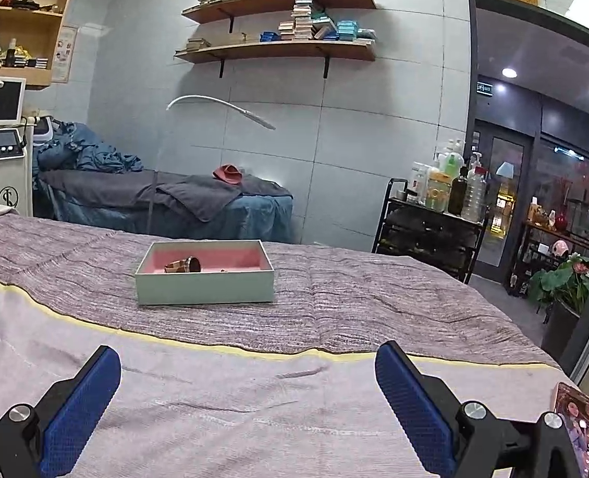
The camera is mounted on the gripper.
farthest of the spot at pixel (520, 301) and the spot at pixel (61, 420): the spot at pixel (520, 301)
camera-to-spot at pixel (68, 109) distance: 2.21 m
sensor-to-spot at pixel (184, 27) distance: 1.81 m
